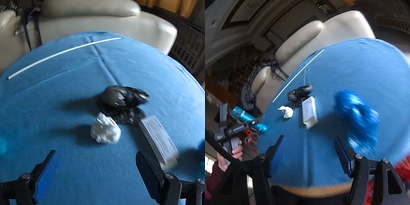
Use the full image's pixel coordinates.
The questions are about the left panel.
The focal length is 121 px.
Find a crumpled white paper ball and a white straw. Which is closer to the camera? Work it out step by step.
Crumpled white paper ball: pixel (105, 131), depth ≈ 21.2 cm
White straw: pixel (59, 53), depth ≈ 40.0 cm
Depths: 21.2 < 40.0
Closer to the camera: crumpled white paper ball
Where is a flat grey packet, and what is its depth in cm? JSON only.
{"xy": [158, 139], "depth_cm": 22.4}
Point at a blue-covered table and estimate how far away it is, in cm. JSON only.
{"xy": [77, 181], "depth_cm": 19.0}
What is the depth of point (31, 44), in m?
0.485
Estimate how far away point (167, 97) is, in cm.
31.8
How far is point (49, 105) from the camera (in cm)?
27.0
